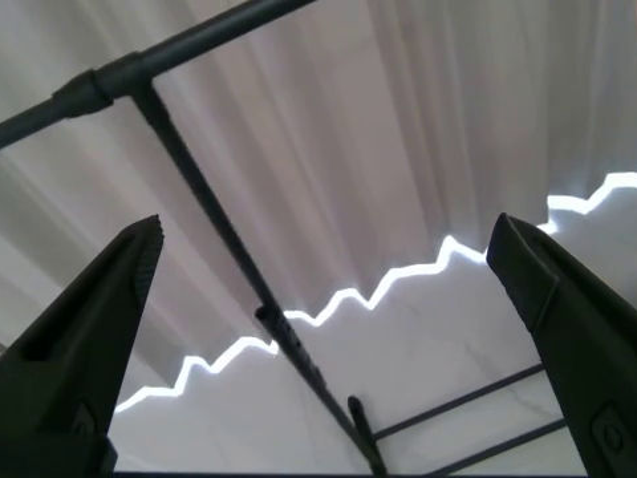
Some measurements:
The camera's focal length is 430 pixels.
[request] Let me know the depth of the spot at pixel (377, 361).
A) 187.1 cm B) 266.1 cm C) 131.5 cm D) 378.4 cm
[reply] C
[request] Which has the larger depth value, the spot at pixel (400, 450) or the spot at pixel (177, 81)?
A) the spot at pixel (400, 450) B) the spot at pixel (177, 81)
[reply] A
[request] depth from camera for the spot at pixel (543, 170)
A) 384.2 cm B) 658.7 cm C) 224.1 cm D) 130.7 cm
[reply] D
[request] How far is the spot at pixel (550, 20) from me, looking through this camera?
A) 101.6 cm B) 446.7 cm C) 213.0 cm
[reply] A
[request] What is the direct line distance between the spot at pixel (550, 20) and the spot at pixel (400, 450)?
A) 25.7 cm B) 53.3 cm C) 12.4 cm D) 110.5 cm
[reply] D
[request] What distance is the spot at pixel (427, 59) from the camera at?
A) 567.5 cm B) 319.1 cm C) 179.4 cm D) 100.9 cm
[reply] D
